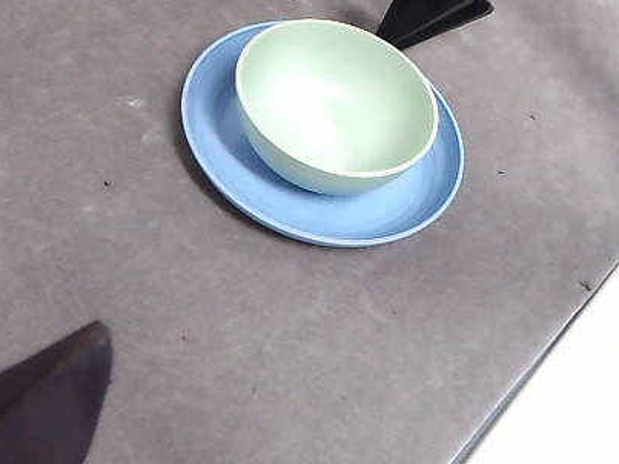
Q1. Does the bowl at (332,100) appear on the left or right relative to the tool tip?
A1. left

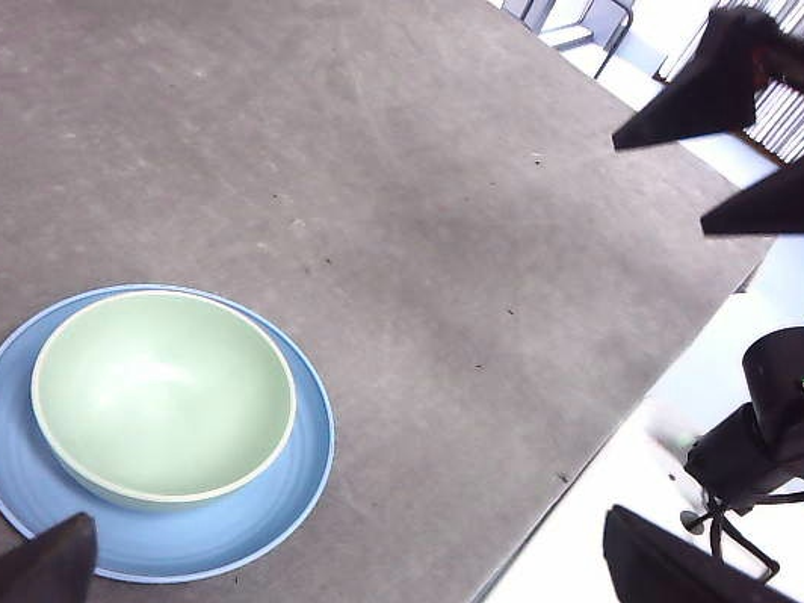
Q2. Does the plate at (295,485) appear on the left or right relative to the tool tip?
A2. left

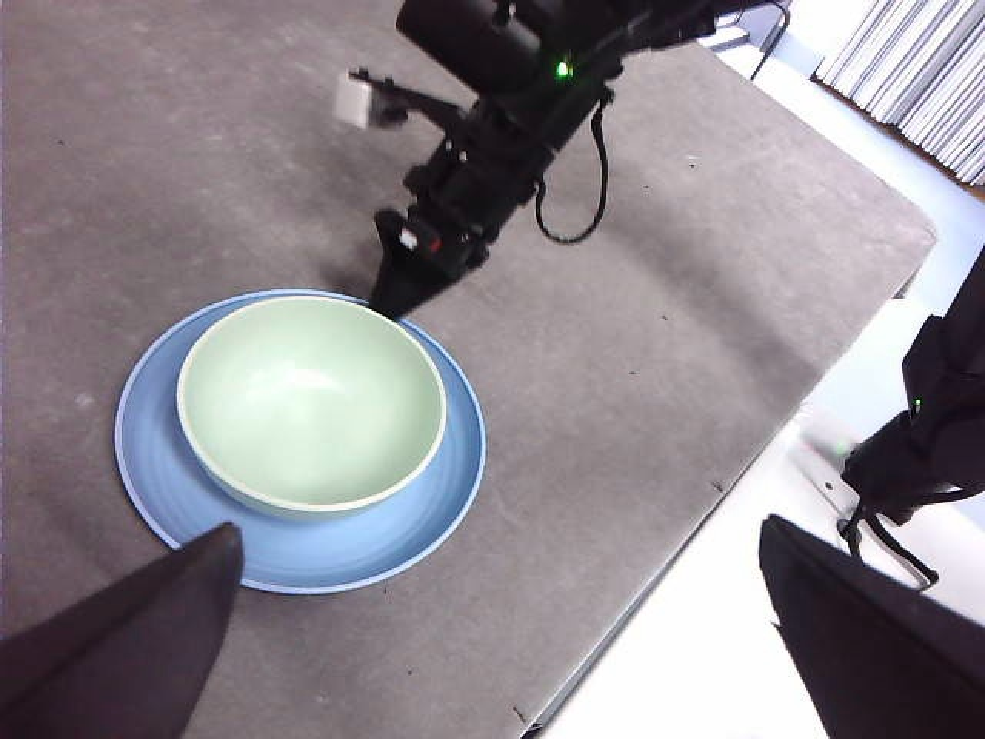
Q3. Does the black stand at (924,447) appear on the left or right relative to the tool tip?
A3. right

